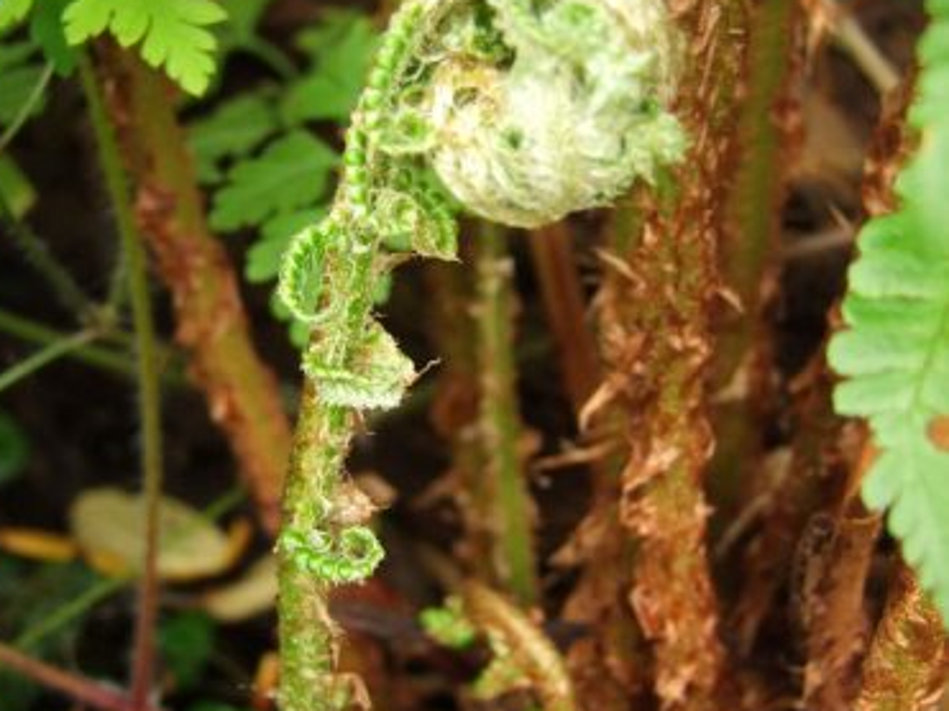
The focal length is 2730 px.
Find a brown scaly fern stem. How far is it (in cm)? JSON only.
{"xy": [198, 280], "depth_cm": 48.0}
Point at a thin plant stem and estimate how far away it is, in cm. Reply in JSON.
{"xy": [147, 384], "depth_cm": 47.1}
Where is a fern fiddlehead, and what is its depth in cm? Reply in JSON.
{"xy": [418, 152], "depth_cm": 35.7}
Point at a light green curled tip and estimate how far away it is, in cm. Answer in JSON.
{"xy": [543, 75], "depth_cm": 34.3}
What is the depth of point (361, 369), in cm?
37.5
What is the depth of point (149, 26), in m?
0.407
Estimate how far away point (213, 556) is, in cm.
56.1
